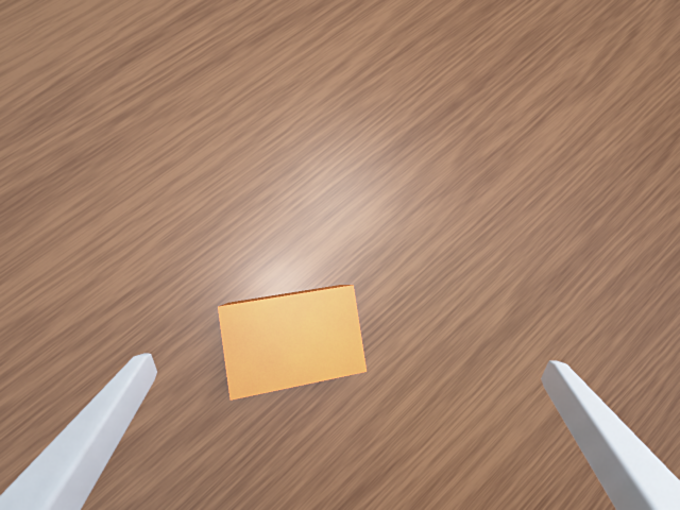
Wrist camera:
- more remote of the spot at pixel (92,199) and the spot at pixel (601,395): spot at pixel (601,395)
- more distant of the spot at pixel (657,252) / the spot at pixel (159,480): spot at pixel (657,252)
- viewer distance to the block at (290,340) (mm): 199
- the spot at pixel (102,252) camera range (mm): 223
- line length the block at (290,340) to the spot at pixel (345,446) (mm): 98
- 3D distance between the spot at pixel (128,83) and the spot at pixel (657,252) (mm): 432
- the spot at pixel (345,446) z distance from camera (mm): 240
- the spot at pixel (128,83) camera range (mm): 233
